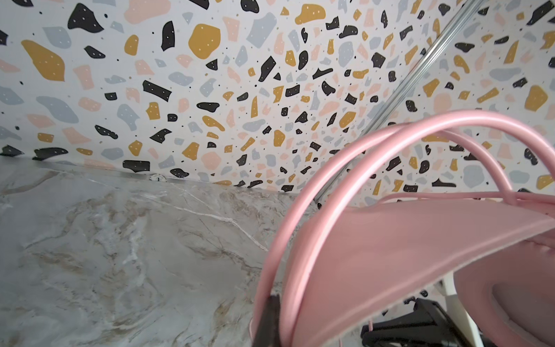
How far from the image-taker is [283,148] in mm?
766

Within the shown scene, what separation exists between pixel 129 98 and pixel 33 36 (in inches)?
5.61

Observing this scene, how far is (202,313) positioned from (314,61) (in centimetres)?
58.4

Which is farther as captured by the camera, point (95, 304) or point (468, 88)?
point (468, 88)

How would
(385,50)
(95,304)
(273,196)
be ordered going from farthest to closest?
(273,196)
(385,50)
(95,304)

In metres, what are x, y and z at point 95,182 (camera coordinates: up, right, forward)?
(-0.018, -0.374, 0.511)

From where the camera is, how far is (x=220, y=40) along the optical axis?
49.0 centimetres

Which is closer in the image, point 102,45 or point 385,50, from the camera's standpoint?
point 102,45

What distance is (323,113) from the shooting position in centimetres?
73.8

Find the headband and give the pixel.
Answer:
(395, 247)

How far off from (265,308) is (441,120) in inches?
3.54

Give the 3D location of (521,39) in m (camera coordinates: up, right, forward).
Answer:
(0.335, 0.650, 0.595)

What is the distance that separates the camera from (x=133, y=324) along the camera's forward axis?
37.4cm

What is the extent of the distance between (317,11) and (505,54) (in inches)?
21.44

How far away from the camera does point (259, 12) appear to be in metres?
0.48

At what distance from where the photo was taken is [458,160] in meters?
0.67

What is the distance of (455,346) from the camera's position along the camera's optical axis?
0.726 ft

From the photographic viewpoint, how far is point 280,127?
0.70 metres
